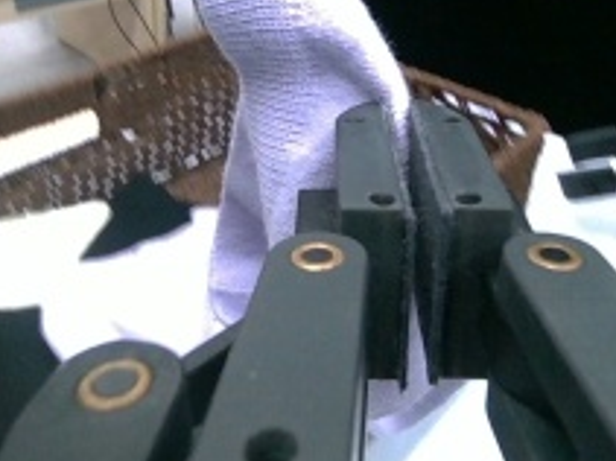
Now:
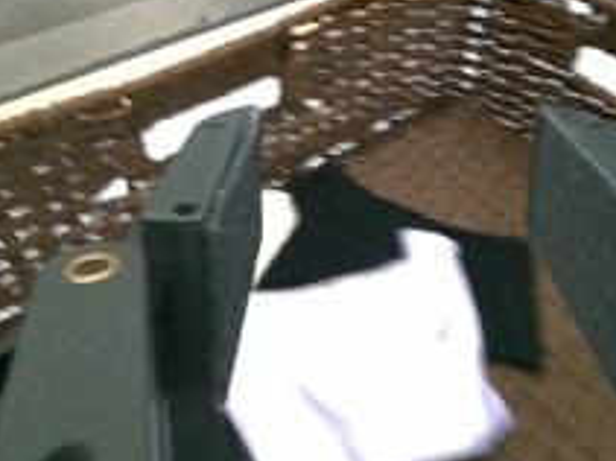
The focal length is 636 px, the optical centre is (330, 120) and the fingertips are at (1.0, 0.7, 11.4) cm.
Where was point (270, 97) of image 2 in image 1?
[90, 128]
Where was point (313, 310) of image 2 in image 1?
[124, 267]
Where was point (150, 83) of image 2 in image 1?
out of view
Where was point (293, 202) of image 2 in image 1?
[108, 205]
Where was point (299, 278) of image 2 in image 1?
[111, 248]
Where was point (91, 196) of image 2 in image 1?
out of view
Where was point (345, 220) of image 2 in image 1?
[149, 209]
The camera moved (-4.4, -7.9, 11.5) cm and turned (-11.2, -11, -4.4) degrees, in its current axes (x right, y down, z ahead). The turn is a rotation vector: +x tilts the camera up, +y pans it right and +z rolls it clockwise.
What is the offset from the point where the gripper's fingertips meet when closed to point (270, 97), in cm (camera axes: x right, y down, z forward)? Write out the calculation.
Match in image 1: (90, 128)
Lens distortion: small
Without the rotation = (90, 128) rotated by (11.2, 11, 4.4) degrees = (223, -8)
Shift in y = -8 - 97 = -105 px
Pixels from centre = -8 - 120 = -128 px
Depth = (focal length × move down - pixels from centre × move ahead) / shift = (636 × (-7.9) - (-128) × 11.5) / (-105) = (-5024.4 - (-1472)) / (-105) = -3552.4 / (-105) = 33.8 cm
Right of the camera = (x - centre x) × depth / focal length = (270 - 330) × 33.8 / 636 = -3.2 cm
Down from the camera = (y - centre y) × depth / focal length = (97 - 120) × 33.8 / 636 = -1.2 cm
Offset = (right, down, depth) - fingertips = (-3.2, -1.2, 33.8) - (1.0, 0.7, 11.4) = (-4.2, -1.9, 22.4) cm
Would closing now pinch that exact spot? no
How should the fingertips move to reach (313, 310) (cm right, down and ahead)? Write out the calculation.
Match in image 1: (124, 267)
Lens distortion: small
Without the rotation = (124, 267) rotated by (11.2, 11, 4.4) degrees = (251, 126)
Shift in y = 126 - 310 = -184 px
Pixels from centre = 126 - 120 = 6 px
Depth = (focal length × move down - pixels from centre × move ahead) / shift = (636 × (-7.9) - 6 × 11.5) / (-184) = (-5024.4 - 69) / (-184) = -5093.4 / (-184) = 27.7 cm
Right of the camera = (x - centre x) × depth / focal length = (313 - 330) × 27.7 / 636 = -0.7 cm
Down from the camera = (y - centre y) × depth / focal length = (310 - 120) × 27.7 / 636 = 8.3 cm
Offset = (right, down, depth) - fingertips = (-0.7, 8.3, 27.7) - (1.0, 0.7, 11.4) = (-1.7, 7.6, 16.3) cm
Would closing now pinch that exact spot? no
